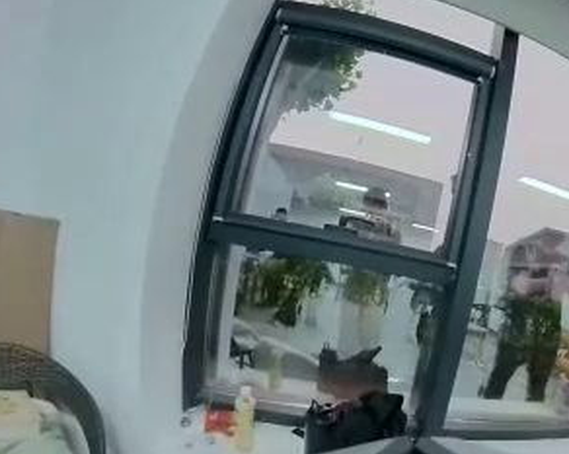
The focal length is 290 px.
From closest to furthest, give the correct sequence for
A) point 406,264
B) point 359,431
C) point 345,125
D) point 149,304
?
point 359,431 → point 149,304 → point 406,264 → point 345,125

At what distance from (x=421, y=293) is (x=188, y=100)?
3.185ft

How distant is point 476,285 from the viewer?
2.771 feet

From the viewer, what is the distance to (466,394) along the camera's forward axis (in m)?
0.89

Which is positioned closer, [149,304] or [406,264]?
[149,304]

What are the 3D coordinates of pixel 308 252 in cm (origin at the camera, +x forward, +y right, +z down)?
(100.3, 7.8, 8.3)

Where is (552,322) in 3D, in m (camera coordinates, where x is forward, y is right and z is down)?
(0.836, 1.098, 0.368)

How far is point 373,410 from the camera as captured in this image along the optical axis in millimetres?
725

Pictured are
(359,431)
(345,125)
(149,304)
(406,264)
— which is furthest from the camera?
(345,125)

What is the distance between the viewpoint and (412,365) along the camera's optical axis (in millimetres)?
981

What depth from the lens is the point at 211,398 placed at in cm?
103.7

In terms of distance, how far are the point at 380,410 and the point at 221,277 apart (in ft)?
2.47

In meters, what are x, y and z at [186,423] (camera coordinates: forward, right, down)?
(0.926, -0.388, 0.634)

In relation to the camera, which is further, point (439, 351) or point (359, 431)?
point (439, 351)

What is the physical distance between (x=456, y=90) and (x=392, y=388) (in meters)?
1.23

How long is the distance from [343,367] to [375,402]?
308mm

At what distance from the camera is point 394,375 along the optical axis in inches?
39.26

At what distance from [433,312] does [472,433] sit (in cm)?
54.6

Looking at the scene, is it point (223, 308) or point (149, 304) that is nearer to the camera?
point (149, 304)

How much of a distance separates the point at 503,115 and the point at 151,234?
1.22m

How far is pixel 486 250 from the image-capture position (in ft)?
3.00

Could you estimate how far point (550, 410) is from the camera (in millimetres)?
787

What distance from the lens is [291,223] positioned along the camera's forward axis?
1.03 m
